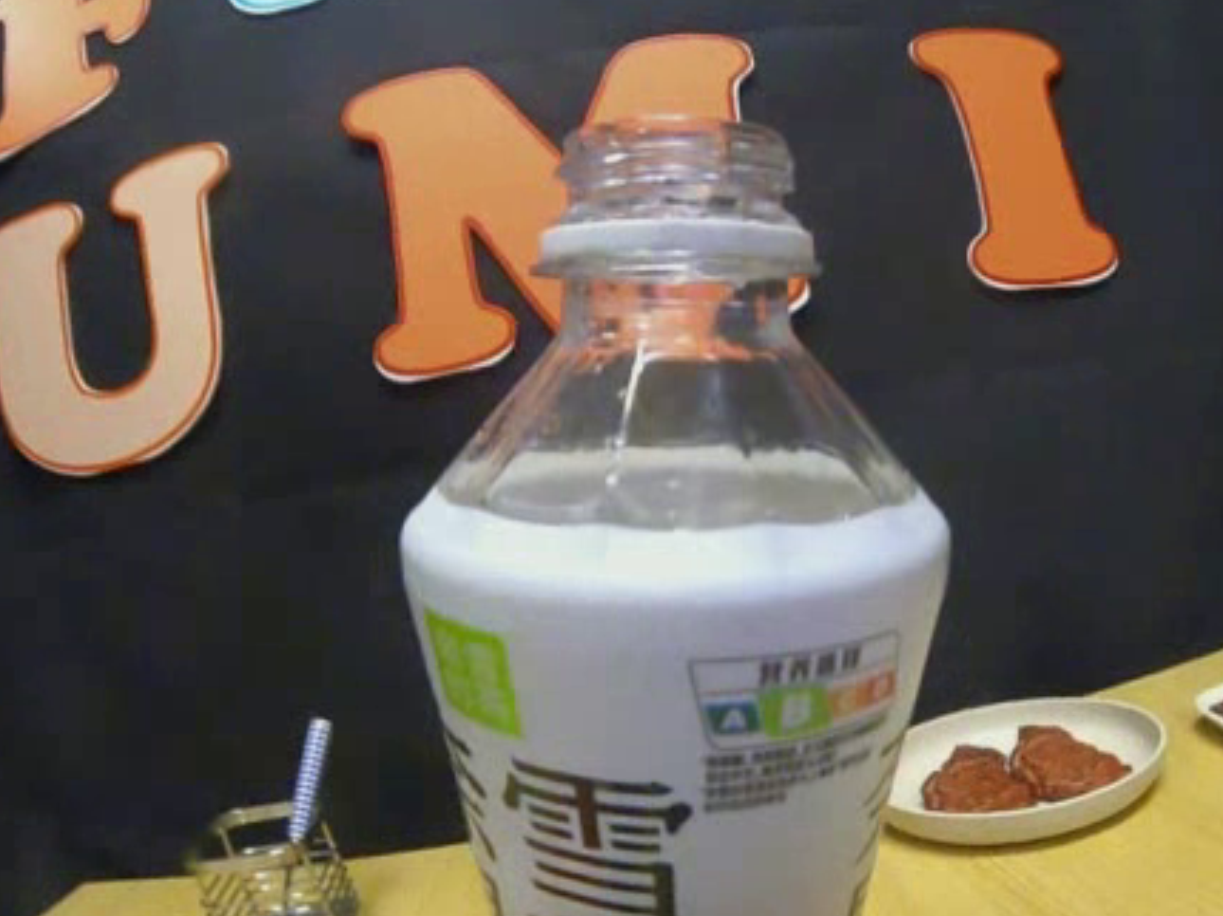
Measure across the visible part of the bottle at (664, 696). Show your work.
Physical size: about 4.9 cm
Opposite edges: (425, 649), (897, 742)
Size in the image = sqrt((897 - 425)^2 + (742 - 649)^2) = 481 px
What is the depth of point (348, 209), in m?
0.659
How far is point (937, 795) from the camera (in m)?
0.509
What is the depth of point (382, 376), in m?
0.667
